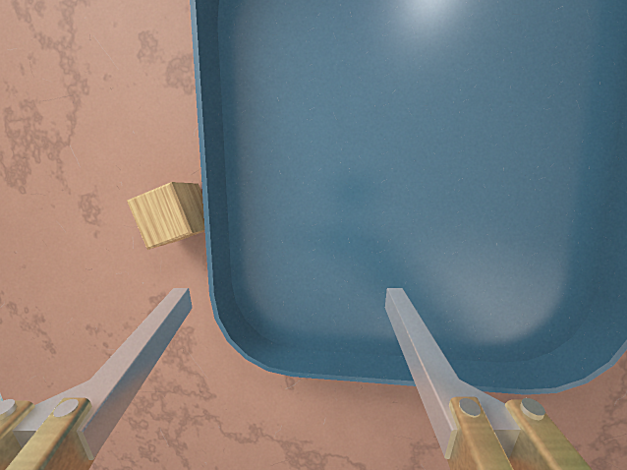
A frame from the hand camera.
Is the spot at pixel (514, 43) further back in the scene than the spot at pixel (256, 424)? Return a boolean.
False
The cube at pixel (168, 213) closer than 9 cm to the lens? Return a boolean.
False
Let me check the distance from the cube at pixel (168, 213) to the spot at pixel (310, 289).
11.6 cm
